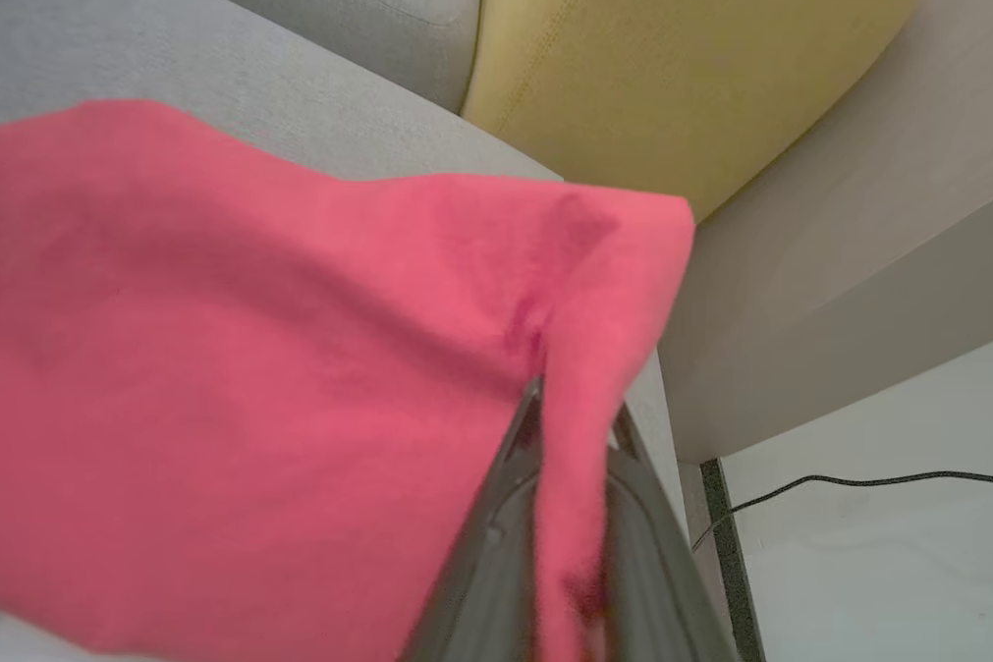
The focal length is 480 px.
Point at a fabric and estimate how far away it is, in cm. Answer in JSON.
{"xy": [666, 63], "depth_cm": 42.6}
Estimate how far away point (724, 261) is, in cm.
57.1
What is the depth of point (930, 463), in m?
0.54
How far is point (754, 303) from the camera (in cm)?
52.2
